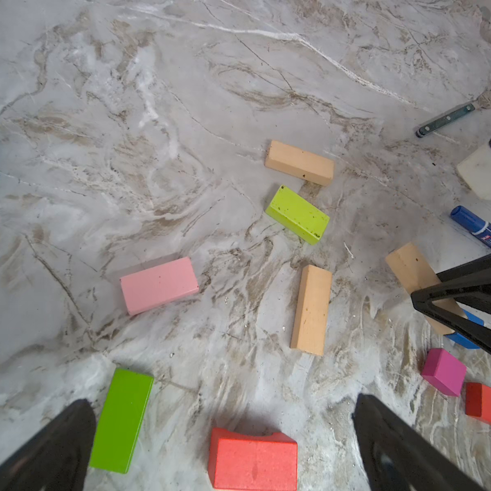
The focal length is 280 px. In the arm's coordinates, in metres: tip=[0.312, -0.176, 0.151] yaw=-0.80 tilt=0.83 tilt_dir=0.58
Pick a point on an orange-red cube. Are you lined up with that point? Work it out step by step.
Orange-red cube: at (485, 401)
Going straight down, the gripper lands at: (188, 388)
Gap right in the image: about 0.280 m
Gap up in the image: about -0.016 m
Image right, in the arm's axes = (cos(yaw), sin(yaw)) = (cos(-0.80), sin(-0.80)) = (0.697, -0.717)
Image up, in the arm's axes = (-sin(yaw), cos(yaw)) = (0.717, 0.697)
Move = gap right * image right + gap up * image up = 0.280 * (0.697, -0.717) + (-0.016) * (0.717, 0.697) = (0.184, -0.212) m
Target = tip + move = (0.312, -0.176) + (0.184, -0.212) = (0.496, -0.388) m
Distance to move = sqrt(0.184^2 + (-0.212)^2) = 0.281 m
Lined up (within 0.02 m)? 0.281 >= 0.02, so no
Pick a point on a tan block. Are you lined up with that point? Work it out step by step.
Tan block: at (308, 336)
Going straight down, the gripper lands at: (188, 388)
Gap right in the image: about 0.103 m
Gap up in the image: about 0.038 m
Image right, in the arm's axes = (cos(yaw), sin(yaw)) = (cos(-0.80), sin(-0.80)) = (0.697, -0.717)
Image up, in the arm's axes = (-sin(yaw), cos(yaw)) = (0.717, 0.697)
Move = gap right * image right + gap up * image up = 0.103 * (0.697, -0.717) + 0.038 * (0.717, 0.697) = (0.099, -0.047) m
Target = tip + move = (0.312, -0.176) + (0.099, -0.047) = (0.411, -0.223) m
Distance to move = sqrt(0.099^2 + (-0.047)^2) = 0.110 m
Lined up (within 0.02 m)? 0.110 >= 0.02, so no
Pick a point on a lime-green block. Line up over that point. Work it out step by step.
Lime-green block: at (120, 422)
Going straight down, the gripper lands at: (188, 388)
Gap right in the image: about -0.049 m
Gap up in the image: about -0.018 m
Image right, in the arm's axes = (cos(yaw), sin(yaw)) = (cos(-0.80), sin(-0.80)) = (0.697, -0.717)
Image up, in the arm's axes = (-sin(yaw), cos(yaw)) = (0.717, 0.697)
Move = gap right * image right + gap up * image up = -0.049 * (0.697, -0.717) + (-0.018) * (0.717, 0.697) = (-0.047, 0.023) m
Target = tip + move = (0.312, -0.176) + (-0.047, 0.023) = (0.265, -0.153) m
Distance to move = sqrt((-0.047)^2 + 0.023^2) = 0.052 m
Lined up to begin with (within 0.02 m)? 0.052 >= 0.02, so no
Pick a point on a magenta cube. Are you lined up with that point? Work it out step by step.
Magenta cube: at (444, 369)
Going straight down, the gripper lands at: (188, 388)
Gap right in the image: about 0.240 m
Gap up in the image: about 0.012 m
Image right, in the arm's axes = (cos(yaw), sin(yaw)) = (cos(-0.80), sin(-0.80)) = (0.697, -0.717)
Image up, in the arm's axes = (-sin(yaw), cos(yaw)) = (0.717, 0.697)
Move = gap right * image right + gap up * image up = 0.240 * (0.697, -0.717) + 0.012 * (0.717, 0.697) = (0.176, -0.164) m
Target = tip + move = (0.312, -0.176) + (0.176, -0.164) = (0.488, -0.340) m
Distance to move = sqrt(0.176^2 + (-0.164)^2) = 0.241 m
Lined up (within 0.02 m)? 0.241 >= 0.02, so no
